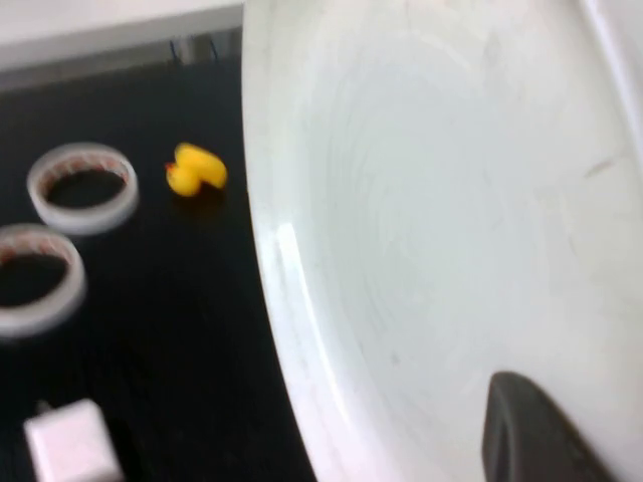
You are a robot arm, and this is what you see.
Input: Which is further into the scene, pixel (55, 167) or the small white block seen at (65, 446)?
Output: Pixel (55, 167) sits farther back.
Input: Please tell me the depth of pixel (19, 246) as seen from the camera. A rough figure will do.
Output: I'd say 21 inches.
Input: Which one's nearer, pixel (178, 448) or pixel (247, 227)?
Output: Pixel (178, 448) sits closer.
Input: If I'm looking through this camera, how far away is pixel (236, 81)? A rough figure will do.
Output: 27 inches or so.
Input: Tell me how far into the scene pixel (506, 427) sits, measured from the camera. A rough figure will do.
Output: Around 4 inches.
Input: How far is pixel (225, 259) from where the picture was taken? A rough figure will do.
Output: Around 22 inches.
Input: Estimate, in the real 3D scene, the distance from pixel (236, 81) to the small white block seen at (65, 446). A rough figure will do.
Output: It comes to 17 inches.
